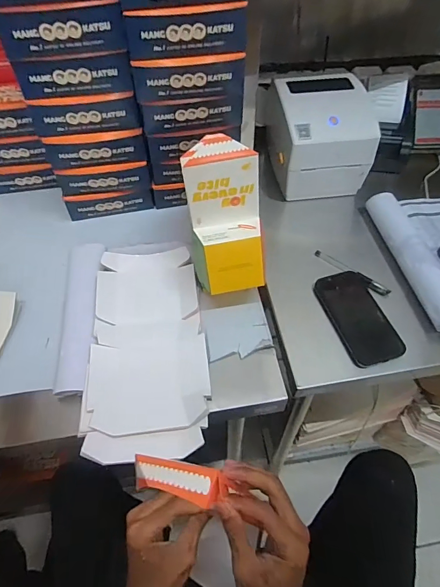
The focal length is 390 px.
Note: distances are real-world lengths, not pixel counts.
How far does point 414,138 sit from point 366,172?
0.21 m

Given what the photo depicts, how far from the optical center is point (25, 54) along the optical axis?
1.850 ft

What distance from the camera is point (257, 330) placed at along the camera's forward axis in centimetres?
65.9

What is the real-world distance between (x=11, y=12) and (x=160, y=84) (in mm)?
211

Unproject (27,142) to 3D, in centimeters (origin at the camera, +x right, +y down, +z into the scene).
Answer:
(-39.7, -31.0, 79.7)

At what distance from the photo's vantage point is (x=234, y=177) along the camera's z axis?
566mm

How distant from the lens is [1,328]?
658 mm

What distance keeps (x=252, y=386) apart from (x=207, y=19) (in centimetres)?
54.4

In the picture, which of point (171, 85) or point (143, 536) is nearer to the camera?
point (143, 536)

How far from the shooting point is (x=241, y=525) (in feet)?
1.15

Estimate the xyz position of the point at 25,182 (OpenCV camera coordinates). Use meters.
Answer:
(-0.435, -0.248, 0.864)

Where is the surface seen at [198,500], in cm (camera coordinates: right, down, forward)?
(-2.0, 19.4, 36.4)

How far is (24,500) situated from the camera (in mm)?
1119

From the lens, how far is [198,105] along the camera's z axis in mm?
651

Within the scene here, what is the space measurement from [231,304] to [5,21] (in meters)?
0.52

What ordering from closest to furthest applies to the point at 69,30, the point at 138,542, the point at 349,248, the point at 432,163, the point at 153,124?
the point at 138,542, the point at 69,30, the point at 153,124, the point at 349,248, the point at 432,163

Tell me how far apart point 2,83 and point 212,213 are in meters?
0.58

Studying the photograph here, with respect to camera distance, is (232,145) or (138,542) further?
(232,145)

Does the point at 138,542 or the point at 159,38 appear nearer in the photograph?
the point at 138,542

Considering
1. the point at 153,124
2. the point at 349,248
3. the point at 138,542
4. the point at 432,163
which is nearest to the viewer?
the point at 138,542

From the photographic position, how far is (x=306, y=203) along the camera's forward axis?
84.5cm

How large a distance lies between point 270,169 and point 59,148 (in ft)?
1.47

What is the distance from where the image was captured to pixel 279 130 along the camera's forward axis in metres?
0.77
